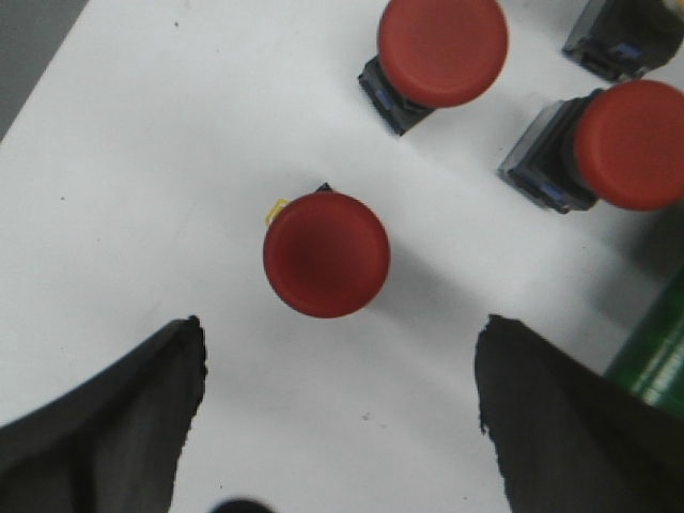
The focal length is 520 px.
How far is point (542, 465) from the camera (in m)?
0.091
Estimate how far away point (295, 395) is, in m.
0.235
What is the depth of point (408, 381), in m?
0.234
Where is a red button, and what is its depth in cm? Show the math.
Position in the image: (442, 48)
Edge pixels: (378, 53), (506, 53)
Size in pixels = 506 - 378 = 128 px
Physical size ≈ 3.7 cm
Depth = focal length * physical size / size in pixels = 520 * 3.7 / 128 = 15.0 cm
